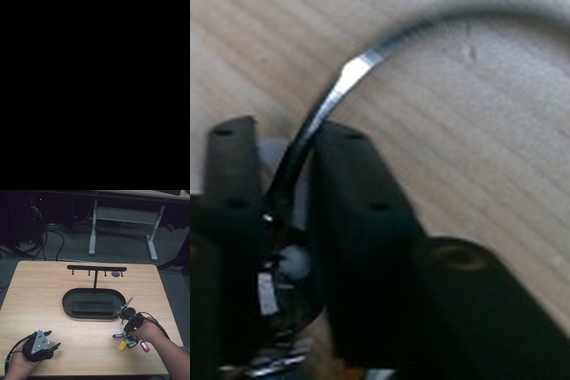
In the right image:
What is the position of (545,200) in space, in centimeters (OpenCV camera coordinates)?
(3.3, 0.2, 13.0)

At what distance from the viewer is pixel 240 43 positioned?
0.350 ft

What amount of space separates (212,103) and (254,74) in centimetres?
1.0

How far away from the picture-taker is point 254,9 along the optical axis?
0.347ft

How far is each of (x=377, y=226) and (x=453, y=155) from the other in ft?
0.17

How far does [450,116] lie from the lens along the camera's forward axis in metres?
0.12

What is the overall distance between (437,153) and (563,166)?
2.6 cm

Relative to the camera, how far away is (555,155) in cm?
12.8

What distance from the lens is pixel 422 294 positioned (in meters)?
0.07

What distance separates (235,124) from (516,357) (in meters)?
0.07

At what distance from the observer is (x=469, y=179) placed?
12.5 centimetres

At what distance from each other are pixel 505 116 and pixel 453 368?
0.236 ft

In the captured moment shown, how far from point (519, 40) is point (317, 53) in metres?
0.04

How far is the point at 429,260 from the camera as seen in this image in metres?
0.07

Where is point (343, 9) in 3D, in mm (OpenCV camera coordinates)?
(-7, -35, 110)

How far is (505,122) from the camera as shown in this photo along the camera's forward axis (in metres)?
0.12

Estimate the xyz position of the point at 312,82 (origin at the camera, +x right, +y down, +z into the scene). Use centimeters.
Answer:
(-1.4, -2.1, 11.2)

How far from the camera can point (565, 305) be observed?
0.452 ft
